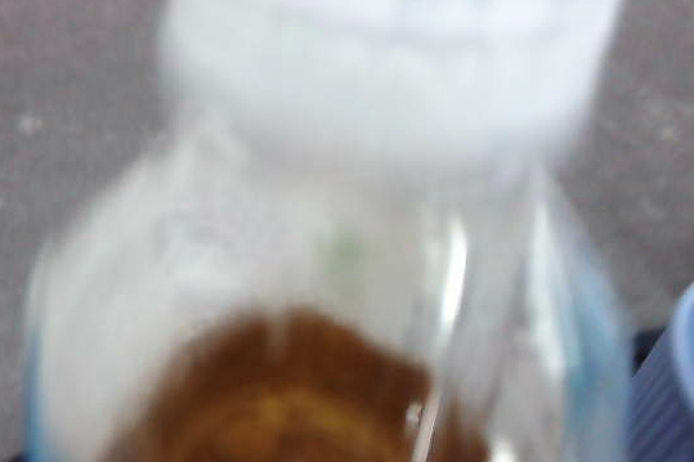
(1) In the wrist image, what vertical offset does the blue cup have from the end effector's pointing axis? In metres, please. A rough figure will do. Return JSON. Use signs: + is down.
Solution: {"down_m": 0.02}
(2) Horizontal alignment with the bottle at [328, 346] requires moving which way, left or right? Return JSON.
Solution: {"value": "right"}
(3) The gripper needs to line up with the blue cup; what side-to-side move does that take? In metres, please. A rough figure will do. Return JSON. Use signs: + is left.
Solution: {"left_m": -0.09}
(4) Determine if the end effector, advanced 0.06 m along its pointing direction, would still be short of the bottle. Return JSON.
Solution: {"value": true}
